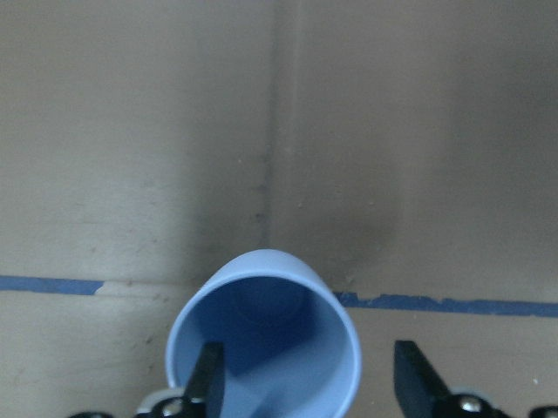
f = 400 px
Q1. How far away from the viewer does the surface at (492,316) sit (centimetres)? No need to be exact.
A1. 27 centimetres.

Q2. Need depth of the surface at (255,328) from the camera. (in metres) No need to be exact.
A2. 0.25 metres.

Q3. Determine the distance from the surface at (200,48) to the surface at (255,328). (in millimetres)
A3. 178 millimetres.

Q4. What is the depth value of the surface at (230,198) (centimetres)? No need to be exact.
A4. 26 centimetres.

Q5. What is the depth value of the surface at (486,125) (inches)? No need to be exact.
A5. 10 inches.

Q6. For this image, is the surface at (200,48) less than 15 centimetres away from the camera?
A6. No.

